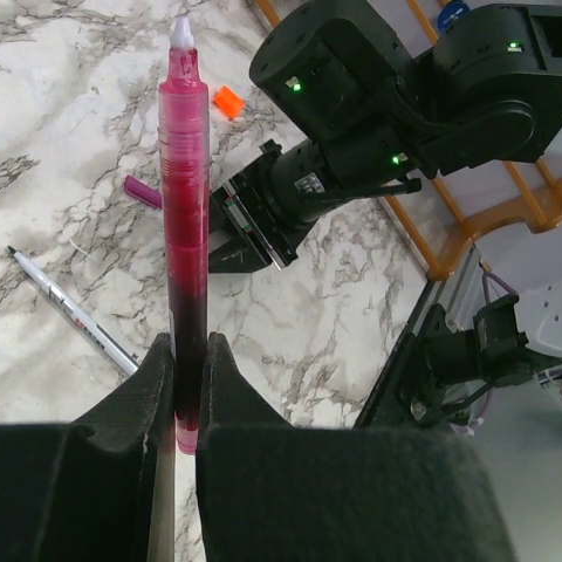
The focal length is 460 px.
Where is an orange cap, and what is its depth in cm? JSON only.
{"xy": [226, 100], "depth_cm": 50.7}
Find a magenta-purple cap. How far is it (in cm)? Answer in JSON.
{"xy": [135, 187], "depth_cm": 39.5}
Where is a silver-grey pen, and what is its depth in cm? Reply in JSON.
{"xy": [88, 327], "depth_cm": 33.0}
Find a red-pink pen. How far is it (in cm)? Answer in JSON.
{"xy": [184, 94], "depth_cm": 8.1}
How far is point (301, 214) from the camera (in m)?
0.348
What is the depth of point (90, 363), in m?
0.331
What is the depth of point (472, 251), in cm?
80.2
